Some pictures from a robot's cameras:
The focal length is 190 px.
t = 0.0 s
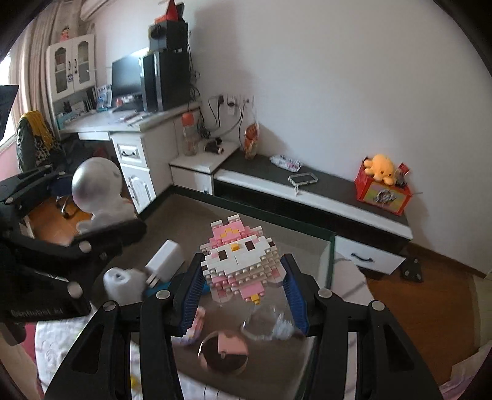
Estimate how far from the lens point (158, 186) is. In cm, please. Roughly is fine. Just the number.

103

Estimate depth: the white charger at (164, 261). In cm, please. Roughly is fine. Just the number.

22

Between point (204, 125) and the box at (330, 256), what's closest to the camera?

box at (330, 256)

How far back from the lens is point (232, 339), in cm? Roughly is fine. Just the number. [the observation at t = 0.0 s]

14

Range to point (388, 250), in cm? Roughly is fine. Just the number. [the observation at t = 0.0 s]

82

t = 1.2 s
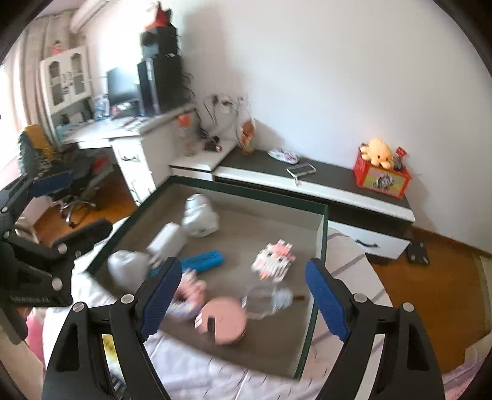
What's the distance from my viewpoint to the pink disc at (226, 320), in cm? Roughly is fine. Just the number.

15

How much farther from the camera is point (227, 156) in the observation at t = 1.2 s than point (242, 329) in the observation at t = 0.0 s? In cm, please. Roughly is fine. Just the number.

96

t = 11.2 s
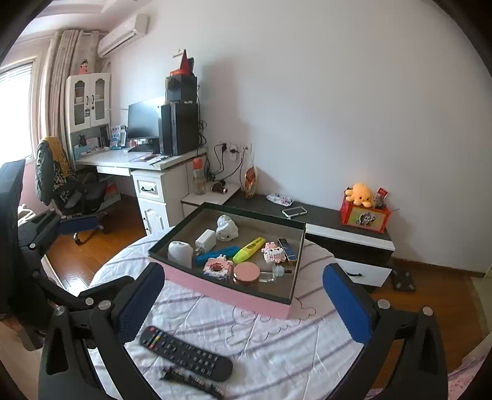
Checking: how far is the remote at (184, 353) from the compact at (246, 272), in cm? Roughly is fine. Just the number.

17

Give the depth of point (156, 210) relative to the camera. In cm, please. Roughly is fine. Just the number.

119

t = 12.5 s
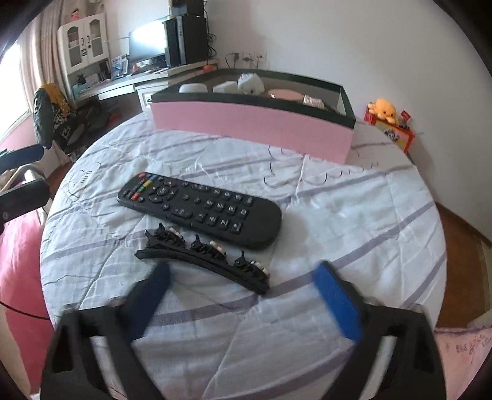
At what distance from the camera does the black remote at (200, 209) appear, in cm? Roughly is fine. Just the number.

13

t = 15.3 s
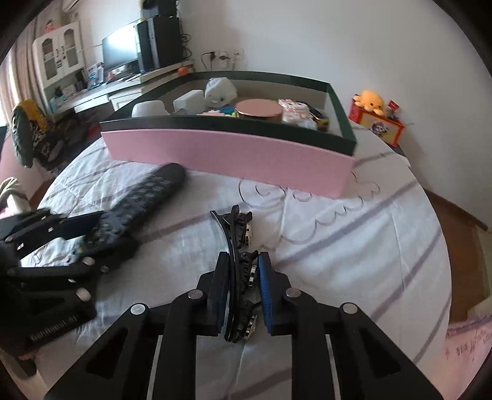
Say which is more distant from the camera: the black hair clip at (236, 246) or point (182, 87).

point (182, 87)

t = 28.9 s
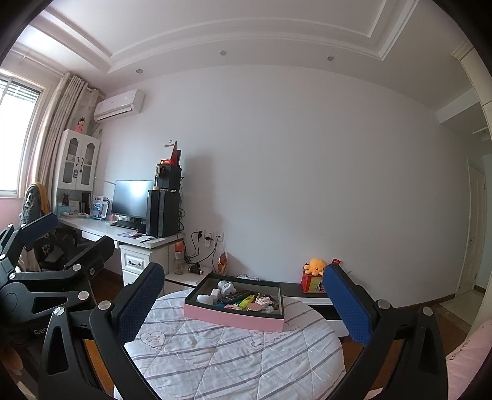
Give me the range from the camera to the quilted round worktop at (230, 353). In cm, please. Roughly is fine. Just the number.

33

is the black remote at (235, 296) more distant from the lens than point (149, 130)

No.

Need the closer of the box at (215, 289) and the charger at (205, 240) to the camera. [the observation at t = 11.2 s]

box

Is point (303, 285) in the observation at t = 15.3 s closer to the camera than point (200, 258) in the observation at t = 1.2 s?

Yes.

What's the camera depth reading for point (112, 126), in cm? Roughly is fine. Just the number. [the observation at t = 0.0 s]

80

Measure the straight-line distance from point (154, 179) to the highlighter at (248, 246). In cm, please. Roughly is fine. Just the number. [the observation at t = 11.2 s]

89

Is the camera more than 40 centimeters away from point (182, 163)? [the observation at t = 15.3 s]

No.

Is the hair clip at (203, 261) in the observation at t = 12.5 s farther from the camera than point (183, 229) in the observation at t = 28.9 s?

No.

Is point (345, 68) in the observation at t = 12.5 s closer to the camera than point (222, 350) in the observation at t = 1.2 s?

No.

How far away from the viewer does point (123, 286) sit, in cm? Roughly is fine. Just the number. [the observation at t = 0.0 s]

17

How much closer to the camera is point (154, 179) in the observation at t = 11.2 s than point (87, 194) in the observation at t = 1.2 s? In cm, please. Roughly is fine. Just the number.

44

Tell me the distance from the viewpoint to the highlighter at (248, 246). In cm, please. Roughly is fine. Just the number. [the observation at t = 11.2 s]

42

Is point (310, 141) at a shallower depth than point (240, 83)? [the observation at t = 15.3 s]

Yes.

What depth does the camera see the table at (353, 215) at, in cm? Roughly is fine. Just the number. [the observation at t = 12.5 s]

14

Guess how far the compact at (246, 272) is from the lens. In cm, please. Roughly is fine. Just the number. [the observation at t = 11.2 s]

30

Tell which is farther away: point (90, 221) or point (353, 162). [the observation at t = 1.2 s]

point (90, 221)

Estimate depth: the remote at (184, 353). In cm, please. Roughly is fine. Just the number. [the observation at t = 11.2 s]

20

